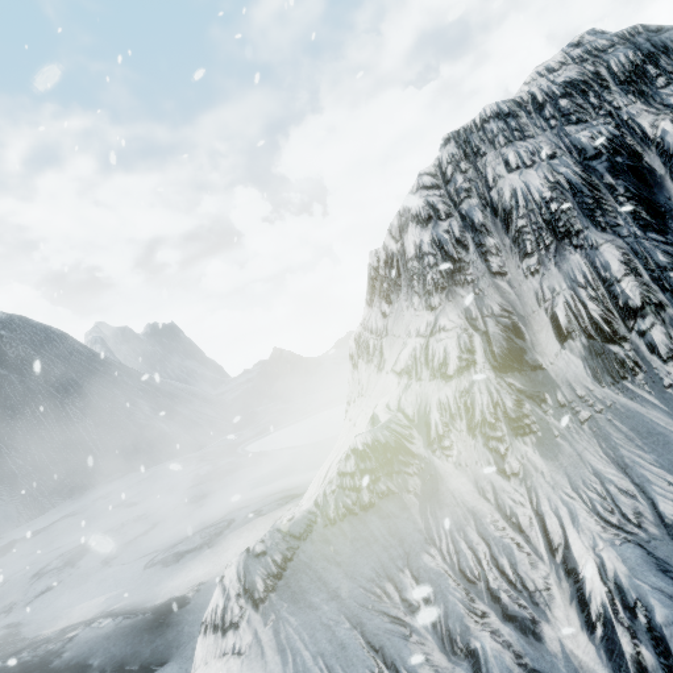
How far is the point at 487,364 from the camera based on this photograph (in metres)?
3.91

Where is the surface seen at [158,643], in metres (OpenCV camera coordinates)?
(-1.75, 3.03, 4.02)

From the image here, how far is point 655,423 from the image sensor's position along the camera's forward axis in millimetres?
3189

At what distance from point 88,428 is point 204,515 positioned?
1428cm

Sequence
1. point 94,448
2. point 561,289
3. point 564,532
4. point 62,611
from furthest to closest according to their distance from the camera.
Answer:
point 94,448, point 62,611, point 561,289, point 564,532

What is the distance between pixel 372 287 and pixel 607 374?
3.41m

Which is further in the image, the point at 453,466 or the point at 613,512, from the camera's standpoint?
the point at 453,466

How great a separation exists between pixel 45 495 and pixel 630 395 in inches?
807

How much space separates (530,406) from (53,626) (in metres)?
6.93

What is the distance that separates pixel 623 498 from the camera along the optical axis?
2750 mm

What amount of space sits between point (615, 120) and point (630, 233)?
71.9 inches

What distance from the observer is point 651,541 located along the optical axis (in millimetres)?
2474

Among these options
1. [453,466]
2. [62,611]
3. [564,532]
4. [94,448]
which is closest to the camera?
[564,532]

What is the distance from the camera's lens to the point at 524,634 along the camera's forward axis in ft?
7.36

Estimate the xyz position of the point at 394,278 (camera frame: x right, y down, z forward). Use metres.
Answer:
(0.79, -0.77, 5.77)

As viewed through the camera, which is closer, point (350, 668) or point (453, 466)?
point (350, 668)

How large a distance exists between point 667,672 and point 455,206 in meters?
4.80

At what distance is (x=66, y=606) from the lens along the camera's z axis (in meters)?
6.39

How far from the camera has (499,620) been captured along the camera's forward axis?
2330 millimetres

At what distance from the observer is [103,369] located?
24.5m

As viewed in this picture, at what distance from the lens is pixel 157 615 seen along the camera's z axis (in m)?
4.47

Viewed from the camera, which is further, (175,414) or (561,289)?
(175,414)

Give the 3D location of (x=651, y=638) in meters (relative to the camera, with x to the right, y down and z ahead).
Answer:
(1.56, 1.50, 2.00)
